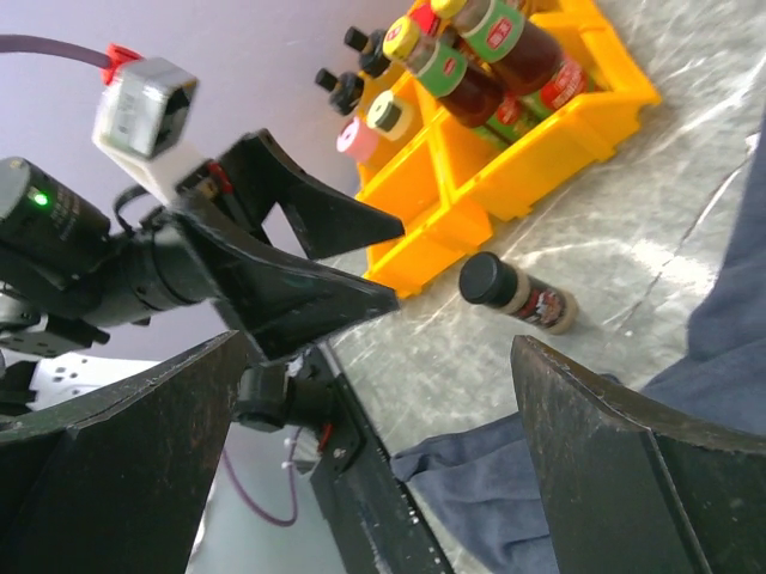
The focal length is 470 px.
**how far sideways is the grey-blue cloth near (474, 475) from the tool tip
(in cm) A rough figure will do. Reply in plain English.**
The side-to-side move that centers the gripper on the grey-blue cloth near (474, 475) is 8 cm right.

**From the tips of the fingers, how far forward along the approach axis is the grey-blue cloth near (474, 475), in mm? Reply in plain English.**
The approach depth from the fingertips to the grey-blue cloth near (474, 475) is about 52 mm.

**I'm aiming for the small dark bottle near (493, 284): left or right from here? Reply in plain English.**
To reach the small dark bottle near (493, 284), the hand has to go right.

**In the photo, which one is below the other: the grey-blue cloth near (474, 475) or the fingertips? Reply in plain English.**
The grey-blue cloth near (474, 475) appears below the fingertips in the photo.

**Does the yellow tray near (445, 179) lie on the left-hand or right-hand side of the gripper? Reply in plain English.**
Relative to the gripper, the yellow tray near (445, 179) is on the right.

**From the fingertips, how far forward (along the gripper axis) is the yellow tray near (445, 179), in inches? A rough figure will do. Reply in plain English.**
To be level with the yellow tray near (445, 179), the gripper must still advance 11 in.

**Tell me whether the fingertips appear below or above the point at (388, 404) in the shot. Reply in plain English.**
The fingertips appear above the point at (388, 404) in the shot.

